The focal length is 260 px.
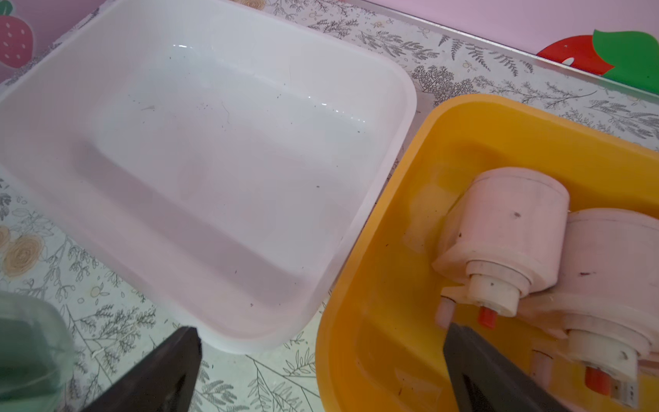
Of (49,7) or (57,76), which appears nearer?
(57,76)

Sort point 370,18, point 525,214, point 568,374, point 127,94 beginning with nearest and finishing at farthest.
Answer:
point 525,214 → point 568,374 → point 127,94 → point 370,18

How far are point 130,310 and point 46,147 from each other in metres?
0.198

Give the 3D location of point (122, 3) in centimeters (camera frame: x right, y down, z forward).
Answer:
(-24.1, -22.0, 28.5)

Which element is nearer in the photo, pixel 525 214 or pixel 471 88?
pixel 525 214

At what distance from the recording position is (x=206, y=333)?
0.156m

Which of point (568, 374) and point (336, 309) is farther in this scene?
point (568, 374)

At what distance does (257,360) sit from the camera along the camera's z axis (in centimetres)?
21.3

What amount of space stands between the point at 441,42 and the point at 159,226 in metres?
0.391

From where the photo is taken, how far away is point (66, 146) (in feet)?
0.930

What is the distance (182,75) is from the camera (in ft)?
1.074

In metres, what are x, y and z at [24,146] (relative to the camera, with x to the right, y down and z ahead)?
(-0.309, -0.056, 0.250)

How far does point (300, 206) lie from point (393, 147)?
0.351 ft

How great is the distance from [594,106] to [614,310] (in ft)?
0.854

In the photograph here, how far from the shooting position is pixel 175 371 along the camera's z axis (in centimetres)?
7.9

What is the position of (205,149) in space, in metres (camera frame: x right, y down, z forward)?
(-0.140, -0.060, 0.286)

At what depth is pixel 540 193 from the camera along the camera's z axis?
15.6cm

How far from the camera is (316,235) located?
0.809ft

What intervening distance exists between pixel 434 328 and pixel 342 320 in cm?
9.0

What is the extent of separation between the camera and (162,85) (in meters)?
0.322

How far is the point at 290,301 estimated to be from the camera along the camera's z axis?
0.747ft

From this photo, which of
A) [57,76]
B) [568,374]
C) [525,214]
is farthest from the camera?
[57,76]

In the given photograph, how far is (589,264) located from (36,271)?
17.36 inches
